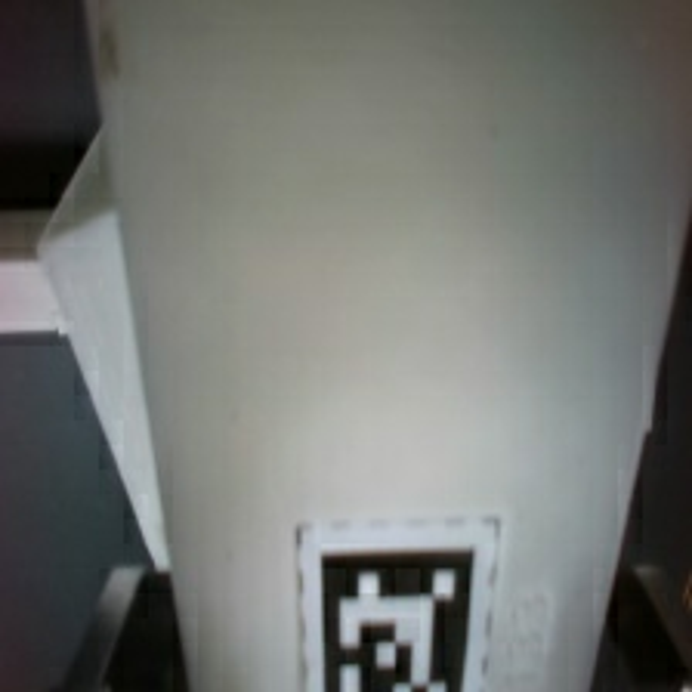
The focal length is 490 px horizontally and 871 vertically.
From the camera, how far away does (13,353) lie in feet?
0.847

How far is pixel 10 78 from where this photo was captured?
0.213m

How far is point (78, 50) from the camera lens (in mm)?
212

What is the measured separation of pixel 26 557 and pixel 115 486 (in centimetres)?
7.2

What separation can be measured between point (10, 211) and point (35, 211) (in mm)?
12

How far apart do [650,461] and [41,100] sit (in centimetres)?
34.3

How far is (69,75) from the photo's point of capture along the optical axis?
215 mm

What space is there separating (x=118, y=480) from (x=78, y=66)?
137mm

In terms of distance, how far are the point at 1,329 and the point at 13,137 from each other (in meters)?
0.049

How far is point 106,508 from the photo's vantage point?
11.60 inches

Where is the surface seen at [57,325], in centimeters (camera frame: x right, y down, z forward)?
(-13.1, -0.4, 21.9)

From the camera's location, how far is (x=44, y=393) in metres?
0.267

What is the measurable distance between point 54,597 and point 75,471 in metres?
0.070

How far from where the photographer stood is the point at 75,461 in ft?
0.928

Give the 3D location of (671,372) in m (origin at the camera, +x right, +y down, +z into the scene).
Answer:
(0.181, 0.010, 0.275)

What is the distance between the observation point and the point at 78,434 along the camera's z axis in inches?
10.90

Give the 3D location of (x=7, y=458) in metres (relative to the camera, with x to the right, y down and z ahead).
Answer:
(-0.197, 0.038, 0.280)

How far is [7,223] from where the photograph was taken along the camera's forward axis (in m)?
0.227
